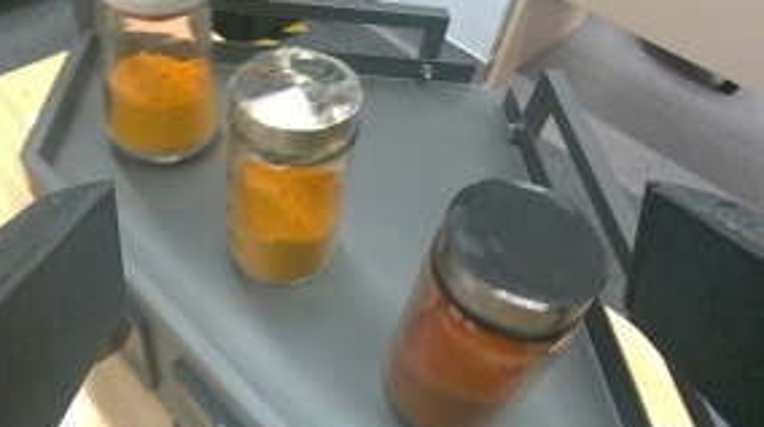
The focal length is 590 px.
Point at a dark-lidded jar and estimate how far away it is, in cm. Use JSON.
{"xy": [493, 310], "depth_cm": 19.4}
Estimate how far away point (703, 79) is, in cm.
208.8
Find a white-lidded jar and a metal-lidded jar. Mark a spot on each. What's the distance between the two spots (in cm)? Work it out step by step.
White-lidded jar: at (149, 28), depth: about 28.8 cm
Metal-lidded jar: at (291, 167), depth: about 25.0 cm
Difference across the image: about 10.0 cm
Depth difference = 28.8 - 25.0 = 3.8 cm
Straight-line distance = sqrt(difference across the image^2 + depth difference^2) = sqrt(10.0^2 + 3.8^2) = 10.7 cm
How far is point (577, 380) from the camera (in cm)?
28.6
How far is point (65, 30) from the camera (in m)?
1.64
